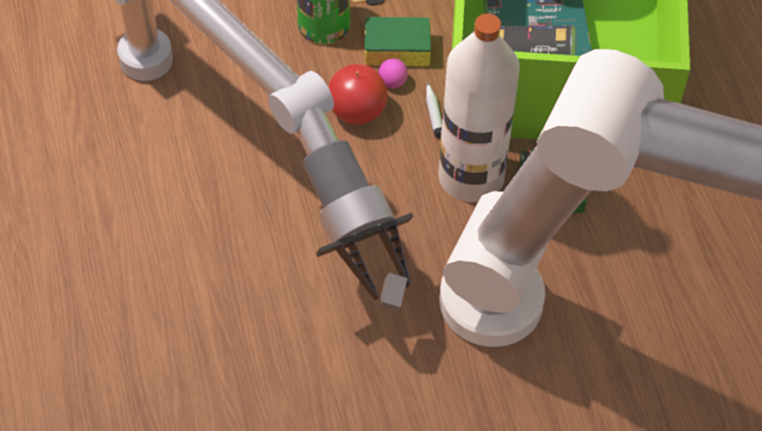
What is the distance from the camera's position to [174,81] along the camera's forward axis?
2.25 m

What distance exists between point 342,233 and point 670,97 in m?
0.48

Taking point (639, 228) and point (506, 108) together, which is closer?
point (506, 108)

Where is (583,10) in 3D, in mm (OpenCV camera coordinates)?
(286, -290, 2289)

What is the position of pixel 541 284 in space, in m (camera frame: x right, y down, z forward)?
(0.201, 0.086, 2.032)

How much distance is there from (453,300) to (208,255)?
325 mm

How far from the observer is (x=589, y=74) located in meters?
1.65

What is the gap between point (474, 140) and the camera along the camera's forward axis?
2.03 meters

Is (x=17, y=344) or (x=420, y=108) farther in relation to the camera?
(x=420, y=108)

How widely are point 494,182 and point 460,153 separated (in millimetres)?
86

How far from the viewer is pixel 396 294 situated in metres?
1.95

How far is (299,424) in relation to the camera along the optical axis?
1959mm

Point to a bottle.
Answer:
[478,112]

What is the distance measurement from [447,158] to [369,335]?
25.2 cm

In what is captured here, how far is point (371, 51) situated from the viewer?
2.24 meters

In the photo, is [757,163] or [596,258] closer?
[757,163]

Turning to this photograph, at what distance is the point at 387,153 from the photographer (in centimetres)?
218.2

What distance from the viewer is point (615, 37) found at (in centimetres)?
229.7

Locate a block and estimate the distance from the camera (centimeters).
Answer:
(393,292), 195.3 centimeters
